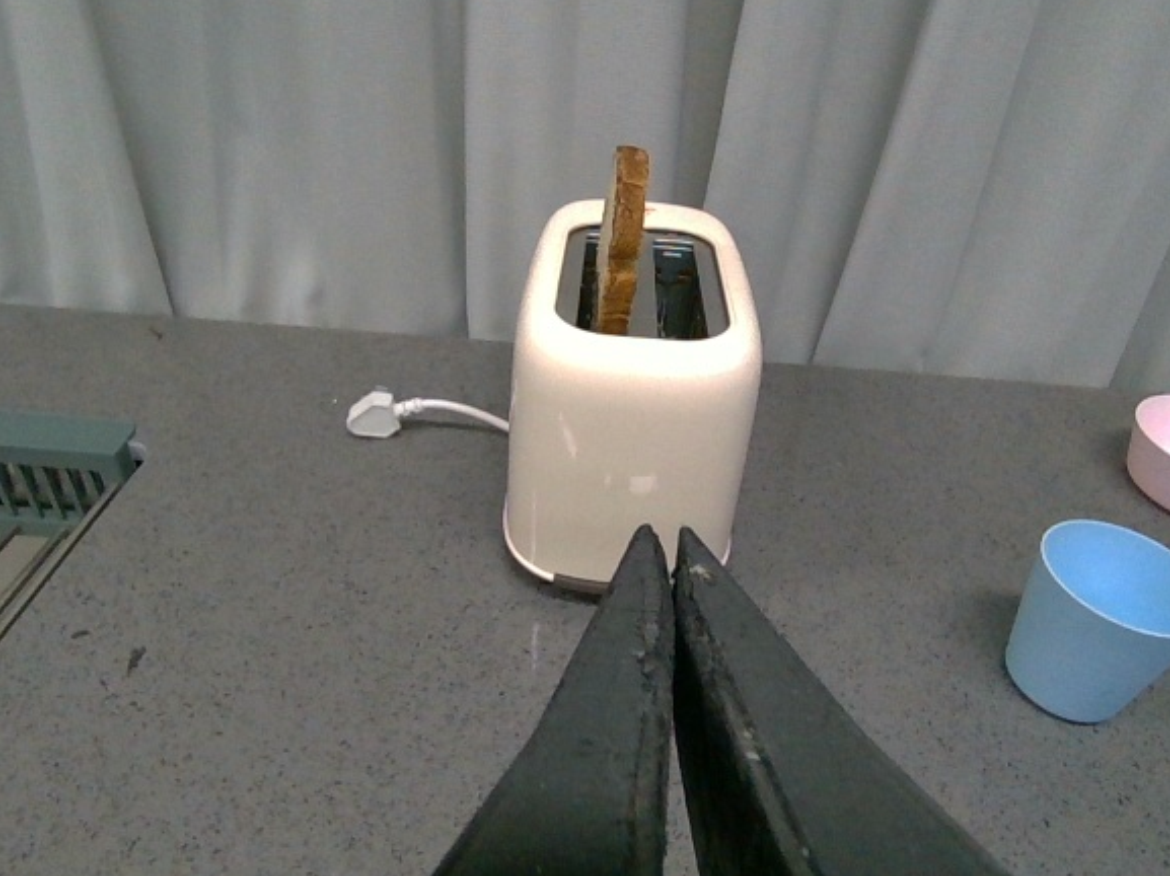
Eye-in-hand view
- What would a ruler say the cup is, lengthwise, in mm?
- 103mm.
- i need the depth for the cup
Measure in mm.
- 393mm.
